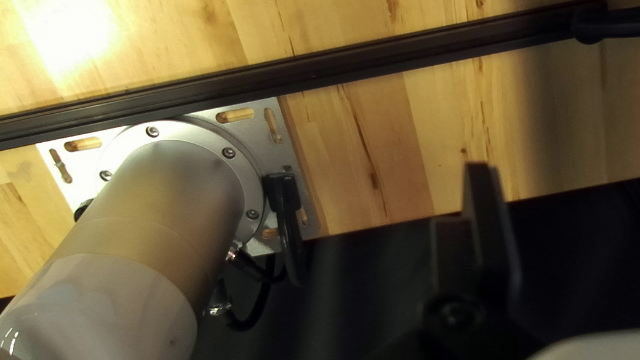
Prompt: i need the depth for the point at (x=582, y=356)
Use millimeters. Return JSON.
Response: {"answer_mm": 72}

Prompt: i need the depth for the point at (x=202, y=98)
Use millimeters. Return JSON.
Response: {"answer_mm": 490}

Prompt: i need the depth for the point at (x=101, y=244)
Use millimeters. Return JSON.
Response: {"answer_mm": 382}

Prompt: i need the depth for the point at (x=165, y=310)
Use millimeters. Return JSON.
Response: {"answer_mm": 360}

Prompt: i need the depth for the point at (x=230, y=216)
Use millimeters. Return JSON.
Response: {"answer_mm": 462}

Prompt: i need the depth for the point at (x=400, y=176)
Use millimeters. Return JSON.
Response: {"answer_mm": 508}

